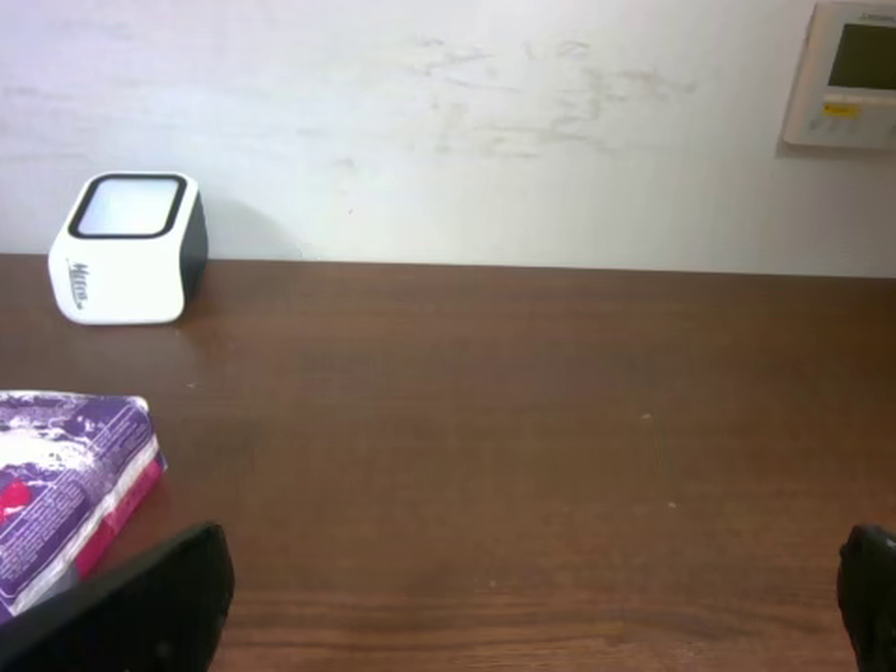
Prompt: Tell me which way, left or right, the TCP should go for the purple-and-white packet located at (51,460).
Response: Confirmed: left.

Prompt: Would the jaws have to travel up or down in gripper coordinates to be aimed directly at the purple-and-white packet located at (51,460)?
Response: It's down.

